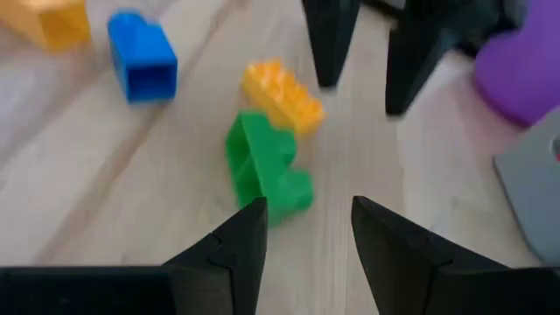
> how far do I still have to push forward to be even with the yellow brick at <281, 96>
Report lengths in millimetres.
about 112 millimetres
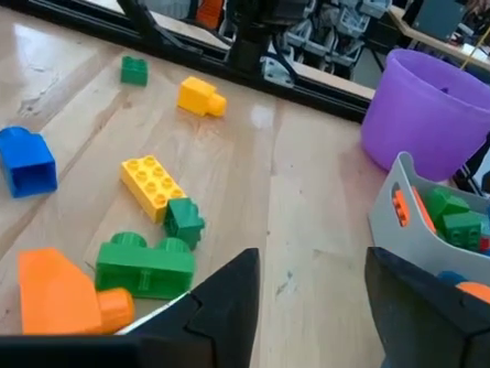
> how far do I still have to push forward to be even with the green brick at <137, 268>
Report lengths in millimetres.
about 109 millimetres
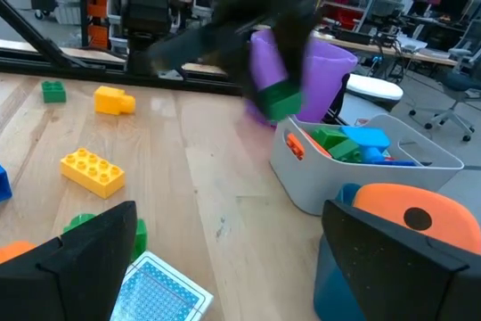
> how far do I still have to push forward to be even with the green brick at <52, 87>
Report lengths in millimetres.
about 356 millimetres
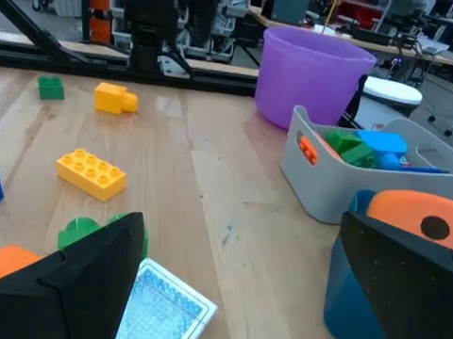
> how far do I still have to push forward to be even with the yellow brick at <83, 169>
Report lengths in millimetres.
about 185 millimetres
